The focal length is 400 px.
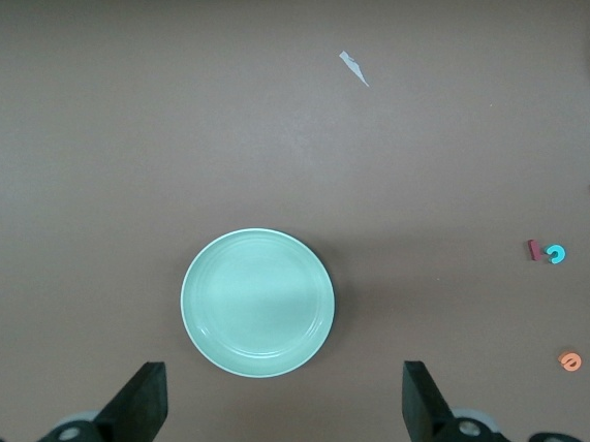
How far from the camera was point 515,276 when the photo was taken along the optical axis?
20.54 inches

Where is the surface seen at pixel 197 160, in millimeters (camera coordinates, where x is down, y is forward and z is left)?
(-79, 530, 127)

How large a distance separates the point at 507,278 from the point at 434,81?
0.278m

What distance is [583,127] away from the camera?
502mm

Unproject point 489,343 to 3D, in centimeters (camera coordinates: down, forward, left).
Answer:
(16.6, 53.1, -26.4)

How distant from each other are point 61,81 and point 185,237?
0.259m

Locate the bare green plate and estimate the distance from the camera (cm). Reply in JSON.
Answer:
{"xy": [257, 302], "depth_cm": 53.5}

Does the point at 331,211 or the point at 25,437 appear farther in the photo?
the point at 25,437

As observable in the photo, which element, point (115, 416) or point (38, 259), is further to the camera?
point (38, 259)

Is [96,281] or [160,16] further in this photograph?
[96,281]

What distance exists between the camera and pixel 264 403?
55.4 centimetres

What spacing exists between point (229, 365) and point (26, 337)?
0.289 m

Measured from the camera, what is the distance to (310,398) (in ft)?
1.805

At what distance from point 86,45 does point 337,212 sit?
39.1cm

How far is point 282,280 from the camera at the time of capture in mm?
532

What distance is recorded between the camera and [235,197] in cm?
53.2

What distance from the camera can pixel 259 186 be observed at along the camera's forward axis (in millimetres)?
529

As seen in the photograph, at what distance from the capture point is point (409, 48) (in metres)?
0.505
